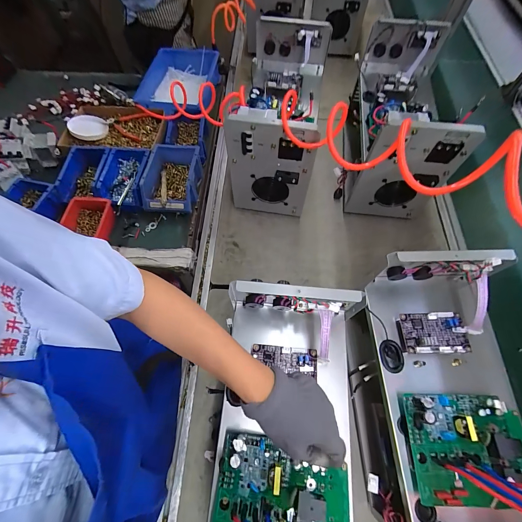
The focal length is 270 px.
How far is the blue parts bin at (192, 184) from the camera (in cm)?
69.7
